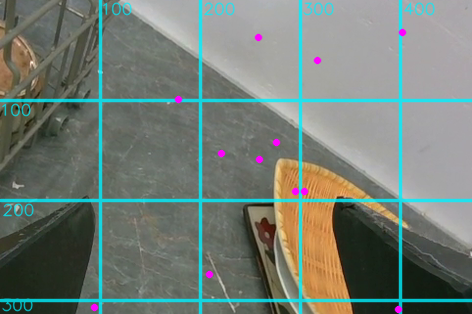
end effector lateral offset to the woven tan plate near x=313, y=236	right 0.113 m
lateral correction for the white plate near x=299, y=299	right
